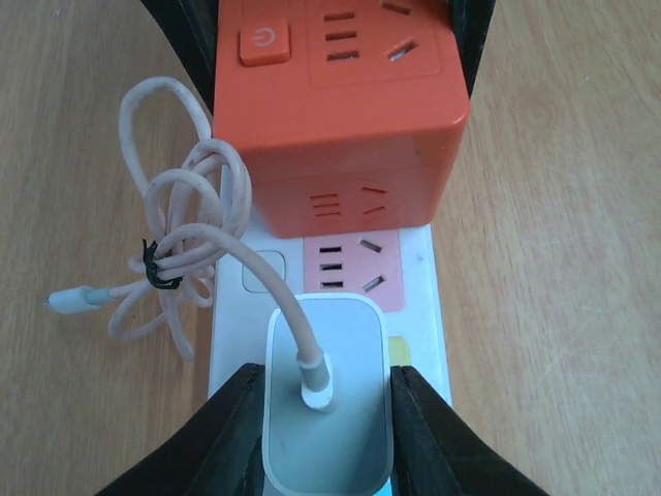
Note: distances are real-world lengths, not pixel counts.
(1) Distance, the spot at (427, 411) to the spot at (292, 424)? Spell it out.
Solution: three centimetres
(2) Need depth of the spot at (624, 391) from the camera. Spell it out.
Solution: fifteen centimetres
(3) From the camera's point of view, which is nearer: the spot at (292, 424) or the spot at (139, 332)?
Solution: the spot at (292, 424)
(4) Any idea how far the spot at (283, 209) is from the spot at (379, 434)? Spell it out.
Solution: seven centimetres
(5) How much distance separates the camera from the spot at (174, 241)? Spell it out.
Solution: ten centimetres
(6) Where along the depth axis is the spot at (427, 411), counting from the camera? Spell it out.
Solution: seven centimetres
(7) Find out if the spot at (379, 434) is farther than 20 centimetres from the camera
Solution: no
(8) Range to the spot at (283, 209)? Spell it out.
Solution: twelve centimetres
